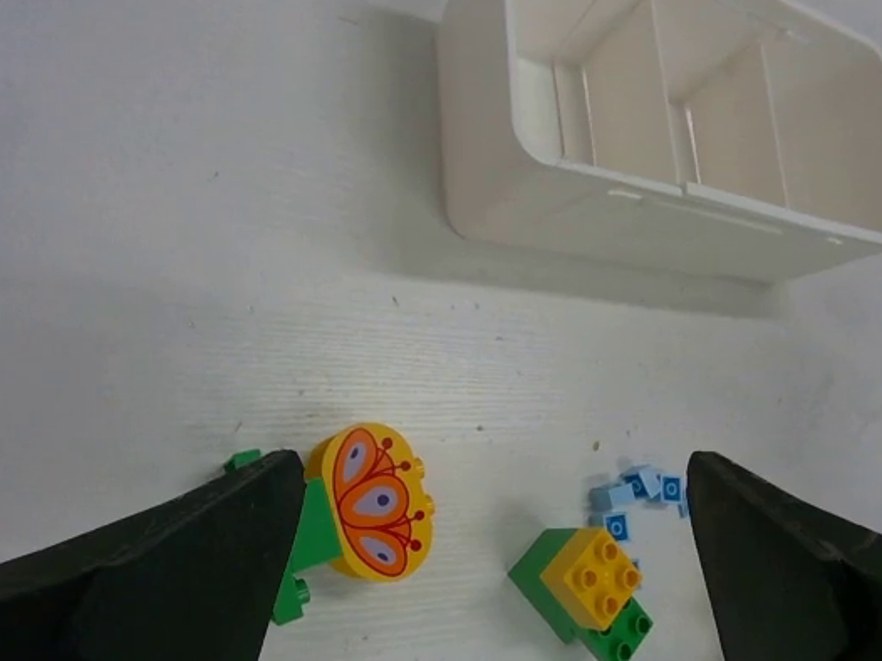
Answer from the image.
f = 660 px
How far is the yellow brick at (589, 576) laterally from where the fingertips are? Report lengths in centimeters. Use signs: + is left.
-3.2

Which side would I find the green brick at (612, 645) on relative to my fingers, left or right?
right

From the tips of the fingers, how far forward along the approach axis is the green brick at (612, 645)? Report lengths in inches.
0.7

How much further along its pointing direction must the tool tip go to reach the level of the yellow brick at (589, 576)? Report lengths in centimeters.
3.4

